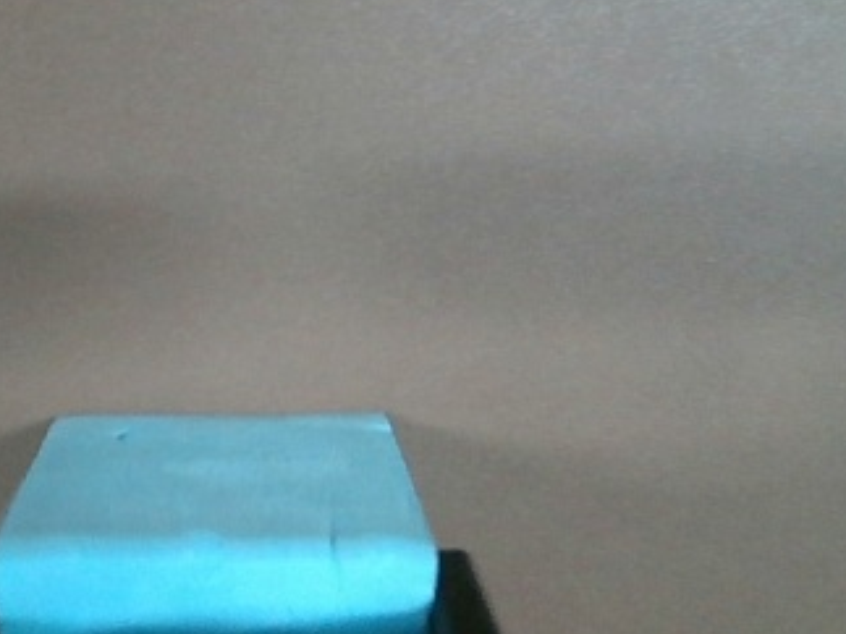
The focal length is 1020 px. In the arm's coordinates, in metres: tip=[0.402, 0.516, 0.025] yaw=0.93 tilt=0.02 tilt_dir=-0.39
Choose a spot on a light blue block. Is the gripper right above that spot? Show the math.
Light blue block: pixel (216, 582)
Going straight down, the gripper lands at: (216, 587)
Gap right in the image ≈ 0.001 m
Gap up in the image ≈ 0.015 m
Image right, in the arm's axes = (cos(yaw), sin(yaw)) = (cos(0.93), sin(0.93)) = (0.598, 0.802)
Image up, in the arm's axes = (-sin(yaw), cos(yaw)) = (-0.802, 0.598)
Move = gap right · image right + gap up · image up = 0.001 · (0.598, 0.802) + 0.015 · (-0.802, 0.598) = (-0.011, 0.010) m
Goal = tip + move = (0.402, 0.516) + (-0.011, 0.010) = (0.391, 0.526) m
Distance to move = √((-0.011)² + 0.010²) = 0.015 m
Lined up (within 0.02 m)? 0.015 < 0.02, so yes
